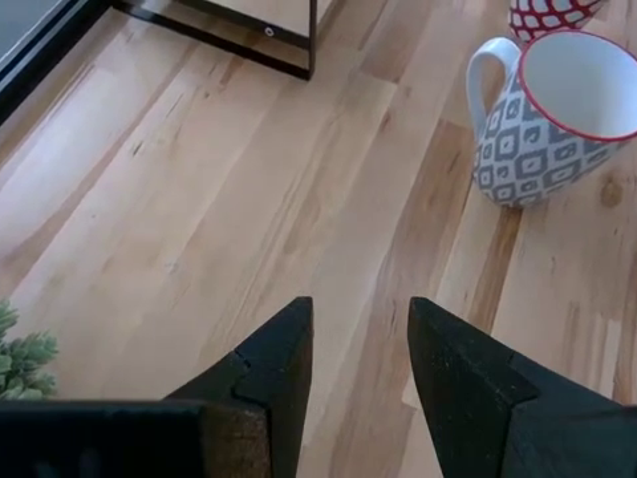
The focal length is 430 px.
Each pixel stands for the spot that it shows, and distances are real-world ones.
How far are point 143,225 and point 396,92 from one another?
236 mm

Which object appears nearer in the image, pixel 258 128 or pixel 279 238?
pixel 279 238

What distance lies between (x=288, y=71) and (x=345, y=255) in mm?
178

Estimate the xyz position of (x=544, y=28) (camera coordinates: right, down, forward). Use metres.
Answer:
(0.206, -0.191, 0.384)

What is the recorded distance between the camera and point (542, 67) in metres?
0.276

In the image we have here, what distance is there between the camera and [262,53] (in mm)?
383

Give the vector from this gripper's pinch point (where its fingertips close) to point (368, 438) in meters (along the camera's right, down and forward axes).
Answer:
(0.018, 0.105, 0.156)

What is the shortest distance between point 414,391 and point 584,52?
0.804 feet

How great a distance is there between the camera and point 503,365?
0.070 m

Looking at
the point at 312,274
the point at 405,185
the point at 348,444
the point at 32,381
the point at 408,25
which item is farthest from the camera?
the point at 408,25

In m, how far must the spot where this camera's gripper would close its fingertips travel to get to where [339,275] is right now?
0.198

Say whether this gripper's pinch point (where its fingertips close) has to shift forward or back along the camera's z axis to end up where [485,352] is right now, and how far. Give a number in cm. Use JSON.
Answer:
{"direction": "back", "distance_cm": 3.4}

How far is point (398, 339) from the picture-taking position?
291mm

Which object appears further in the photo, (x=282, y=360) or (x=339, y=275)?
(x=339, y=275)

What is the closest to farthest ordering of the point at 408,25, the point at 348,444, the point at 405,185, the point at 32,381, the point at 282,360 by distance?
1. the point at 282,360
2. the point at 32,381
3. the point at 348,444
4. the point at 405,185
5. the point at 408,25

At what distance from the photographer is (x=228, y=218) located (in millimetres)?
320

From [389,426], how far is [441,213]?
0.160 metres

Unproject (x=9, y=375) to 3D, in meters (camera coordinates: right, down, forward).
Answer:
(-0.146, 0.064, 0.204)

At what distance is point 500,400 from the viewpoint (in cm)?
6.3

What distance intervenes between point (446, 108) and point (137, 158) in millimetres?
260

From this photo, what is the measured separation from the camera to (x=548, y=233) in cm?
32.8

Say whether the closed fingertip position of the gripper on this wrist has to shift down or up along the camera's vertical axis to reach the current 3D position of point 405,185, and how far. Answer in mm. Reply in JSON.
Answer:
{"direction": "up", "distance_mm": 62}

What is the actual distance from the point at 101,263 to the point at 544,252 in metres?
0.324

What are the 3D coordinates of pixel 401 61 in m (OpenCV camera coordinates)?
(0.076, -0.162, 0.391)

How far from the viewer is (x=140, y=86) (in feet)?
1.195

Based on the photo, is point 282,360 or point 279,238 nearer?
point 282,360

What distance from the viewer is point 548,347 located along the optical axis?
29.3 cm
